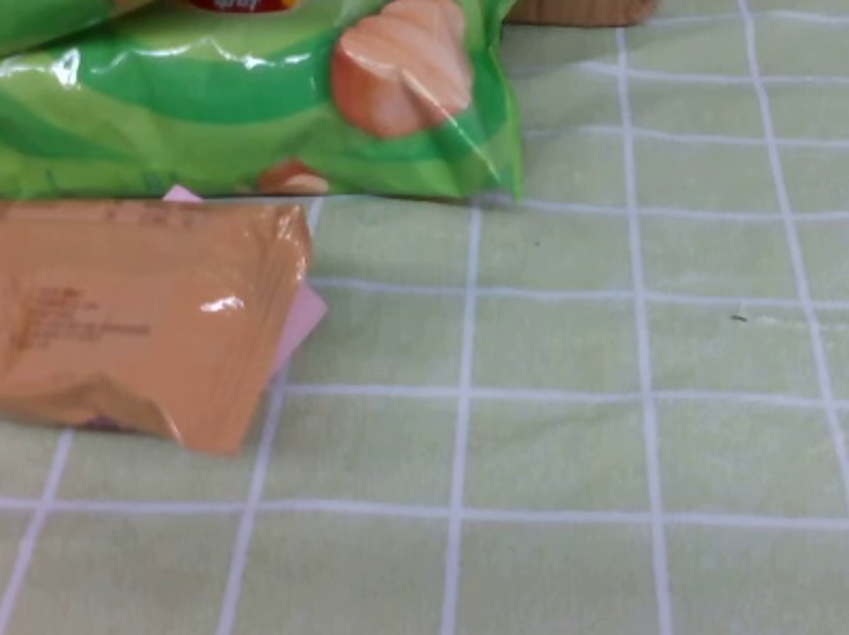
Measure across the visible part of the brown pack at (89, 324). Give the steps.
Real size ≈ 5.4 cm
Edge pixels: (88, 422), (91, 202)
Size in pixels = √((91 - 88)² + (422 - 202)²) = 220 px
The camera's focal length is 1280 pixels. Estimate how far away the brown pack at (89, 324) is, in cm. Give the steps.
Depth = focal length · real size / size in pixels = 1280 · 5.4 / 220 = 31.4 cm
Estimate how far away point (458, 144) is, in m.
0.36
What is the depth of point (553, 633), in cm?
28.2
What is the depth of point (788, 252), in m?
0.38
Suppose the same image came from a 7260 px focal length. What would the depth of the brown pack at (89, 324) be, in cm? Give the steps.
Depth = focal length · real size / size in pixels = 7260 · 5.4 / 220 = 178.2 cm
